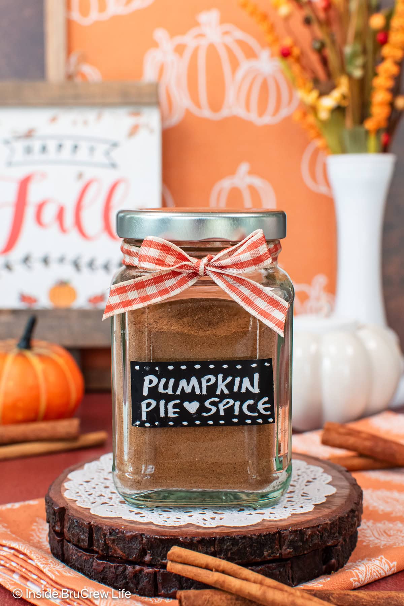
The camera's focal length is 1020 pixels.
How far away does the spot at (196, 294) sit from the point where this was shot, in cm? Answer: 38.0 cm
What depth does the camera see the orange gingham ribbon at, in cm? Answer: 37.4 cm
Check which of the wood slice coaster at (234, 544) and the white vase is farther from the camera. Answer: the white vase
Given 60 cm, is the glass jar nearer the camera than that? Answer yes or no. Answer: yes
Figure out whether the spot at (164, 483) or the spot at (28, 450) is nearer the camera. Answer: the spot at (164, 483)
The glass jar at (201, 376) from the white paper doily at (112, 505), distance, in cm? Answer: 6.2 cm
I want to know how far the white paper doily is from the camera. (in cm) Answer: 39.3 cm
